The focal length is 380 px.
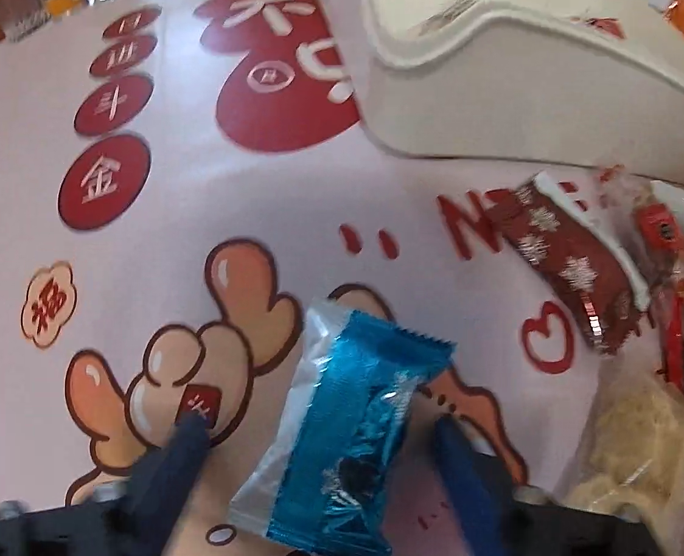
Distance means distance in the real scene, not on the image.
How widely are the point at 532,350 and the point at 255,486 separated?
11.3cm

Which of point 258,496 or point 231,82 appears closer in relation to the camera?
point 258,496

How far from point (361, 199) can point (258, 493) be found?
0.118m

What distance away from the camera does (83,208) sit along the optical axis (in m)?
0.148

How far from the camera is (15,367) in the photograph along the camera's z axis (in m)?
0.114

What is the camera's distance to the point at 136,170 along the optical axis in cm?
15.8

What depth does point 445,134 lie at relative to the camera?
0.150m

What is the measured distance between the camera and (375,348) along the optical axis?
0.108 metres

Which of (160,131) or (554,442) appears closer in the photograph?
(554,442)

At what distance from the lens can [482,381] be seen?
0.127 m

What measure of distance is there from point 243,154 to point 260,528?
0.151m

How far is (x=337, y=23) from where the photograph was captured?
19.1 cm

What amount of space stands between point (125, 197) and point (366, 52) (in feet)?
0.406

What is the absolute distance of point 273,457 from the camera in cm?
9.6

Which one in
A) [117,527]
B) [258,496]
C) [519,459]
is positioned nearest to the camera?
[117,527]

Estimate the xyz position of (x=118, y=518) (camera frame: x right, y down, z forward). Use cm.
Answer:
(-4.8, 5.0, 5.7)

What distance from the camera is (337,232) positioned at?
0.148 metres

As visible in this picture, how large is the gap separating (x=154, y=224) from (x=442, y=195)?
12.5cm

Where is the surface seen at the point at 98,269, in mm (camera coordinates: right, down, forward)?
(-103, -6, 135)

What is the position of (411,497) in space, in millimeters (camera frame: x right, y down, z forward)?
(25, 73, 109)

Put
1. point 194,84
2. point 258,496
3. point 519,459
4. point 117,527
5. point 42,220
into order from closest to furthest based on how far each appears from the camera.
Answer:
point 117,527 → point 258,496 → point 519,459 → point 42,220 → point 194,84

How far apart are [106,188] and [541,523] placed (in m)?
0.207

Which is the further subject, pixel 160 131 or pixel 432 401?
pixel 160 131
